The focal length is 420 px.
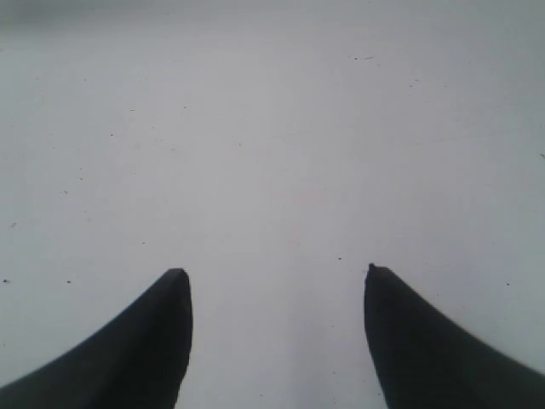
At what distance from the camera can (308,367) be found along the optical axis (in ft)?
0.74

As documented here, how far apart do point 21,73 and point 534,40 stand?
46.4 centimetres

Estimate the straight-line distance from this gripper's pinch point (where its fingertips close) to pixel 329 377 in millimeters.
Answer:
127

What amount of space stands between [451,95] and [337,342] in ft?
0.74

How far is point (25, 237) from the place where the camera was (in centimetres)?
27.9

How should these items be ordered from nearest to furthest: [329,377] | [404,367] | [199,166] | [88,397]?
[88,397], [404,367], [329,377], [199,166]

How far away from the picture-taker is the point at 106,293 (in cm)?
25.3

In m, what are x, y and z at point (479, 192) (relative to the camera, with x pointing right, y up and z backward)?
(0.142, -0.004, -0.288)

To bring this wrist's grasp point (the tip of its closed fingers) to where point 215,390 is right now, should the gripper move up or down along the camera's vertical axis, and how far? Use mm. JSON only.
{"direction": "down", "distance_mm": 75}

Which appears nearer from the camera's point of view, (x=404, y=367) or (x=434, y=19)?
(x=404, y=367)

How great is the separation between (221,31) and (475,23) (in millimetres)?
244

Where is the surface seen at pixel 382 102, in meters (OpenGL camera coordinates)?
(0.091, 0.068, -0.343)

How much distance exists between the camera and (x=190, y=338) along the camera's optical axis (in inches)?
4.72

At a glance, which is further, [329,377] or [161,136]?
[161,136]

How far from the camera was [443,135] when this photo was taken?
1.050 feet

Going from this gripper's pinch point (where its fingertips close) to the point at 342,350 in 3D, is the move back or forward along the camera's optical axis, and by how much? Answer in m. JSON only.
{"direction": "forward", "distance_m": 0.110}

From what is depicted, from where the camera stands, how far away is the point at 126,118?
1.117ft

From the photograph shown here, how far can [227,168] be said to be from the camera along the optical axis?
0.30 metres

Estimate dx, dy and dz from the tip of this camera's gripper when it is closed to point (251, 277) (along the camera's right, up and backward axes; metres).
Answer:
(-0.013, -0.024, -0.136)

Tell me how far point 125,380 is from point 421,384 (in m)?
0.06

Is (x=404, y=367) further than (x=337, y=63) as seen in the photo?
No

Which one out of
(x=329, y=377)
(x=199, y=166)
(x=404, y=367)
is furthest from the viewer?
(x=199, y=166)

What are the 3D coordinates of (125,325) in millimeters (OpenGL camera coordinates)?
(-29, -28, -86)

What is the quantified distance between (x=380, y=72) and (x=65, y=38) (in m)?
0.30

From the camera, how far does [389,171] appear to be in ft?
0.98

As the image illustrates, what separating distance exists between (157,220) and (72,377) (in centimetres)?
21.9

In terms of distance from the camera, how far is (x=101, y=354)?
0.247ft
